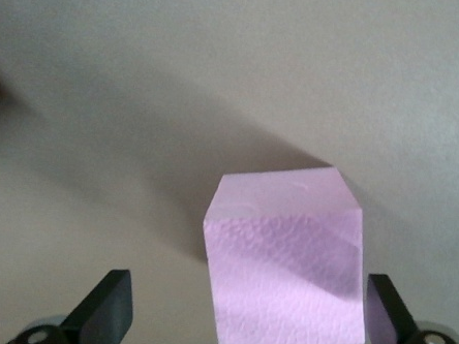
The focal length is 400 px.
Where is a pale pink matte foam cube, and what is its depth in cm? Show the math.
Pixel: (282, 230)
Edge pixels: (209, 265), (362, 256)
Span in the image = √((362 - 209)² + (265 - 256)²) = 153 px
Actual span ≈ 5.8 cm
Depth = focal length × actual span / span in the image = 400 × 5.8 / 153 = 15.2 cm
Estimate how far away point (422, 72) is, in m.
0.200
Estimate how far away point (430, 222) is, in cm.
21.6
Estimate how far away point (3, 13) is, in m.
0.197
